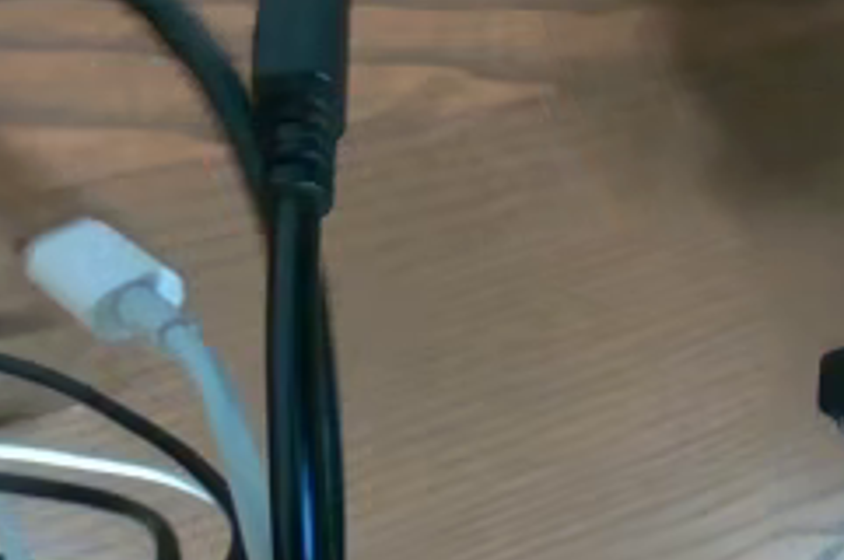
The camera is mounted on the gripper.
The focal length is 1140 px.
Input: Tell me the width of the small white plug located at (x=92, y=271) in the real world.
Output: 2.3 cm
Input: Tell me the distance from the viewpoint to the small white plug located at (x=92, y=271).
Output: 27.3 cm
